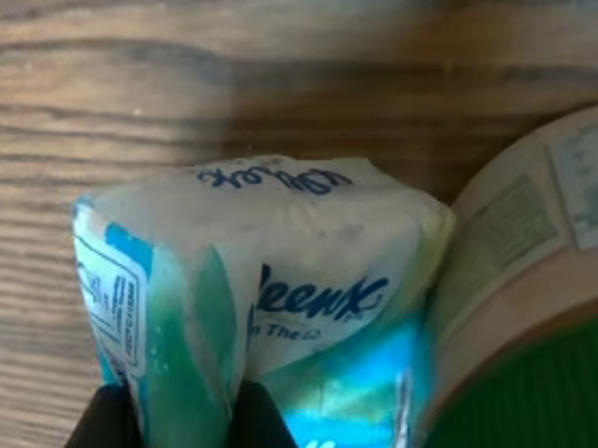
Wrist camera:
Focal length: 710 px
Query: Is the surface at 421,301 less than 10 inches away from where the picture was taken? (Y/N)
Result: Y
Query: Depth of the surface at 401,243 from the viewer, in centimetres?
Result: Approx. 10.2 centimetres
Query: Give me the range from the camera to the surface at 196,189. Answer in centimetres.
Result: Approx. 9.5 centimetres
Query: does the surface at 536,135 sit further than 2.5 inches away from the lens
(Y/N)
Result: Y
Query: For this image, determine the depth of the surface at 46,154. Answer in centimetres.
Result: Approx. 14.5 centimetres
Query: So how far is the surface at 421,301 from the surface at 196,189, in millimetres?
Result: Approx. 38 millimetres
